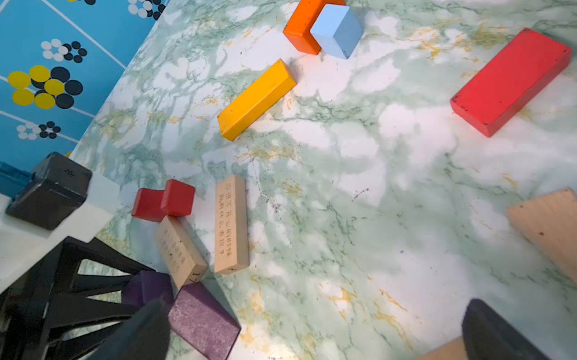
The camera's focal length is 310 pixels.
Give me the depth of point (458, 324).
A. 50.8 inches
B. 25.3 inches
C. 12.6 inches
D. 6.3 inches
D
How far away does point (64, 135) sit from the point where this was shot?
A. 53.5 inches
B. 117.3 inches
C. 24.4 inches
C
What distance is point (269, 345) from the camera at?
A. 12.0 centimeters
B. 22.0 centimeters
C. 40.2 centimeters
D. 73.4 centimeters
B
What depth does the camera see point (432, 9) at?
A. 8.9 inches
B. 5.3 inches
A
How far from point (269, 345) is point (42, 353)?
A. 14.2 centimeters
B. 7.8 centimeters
A
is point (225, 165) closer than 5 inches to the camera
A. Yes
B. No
B
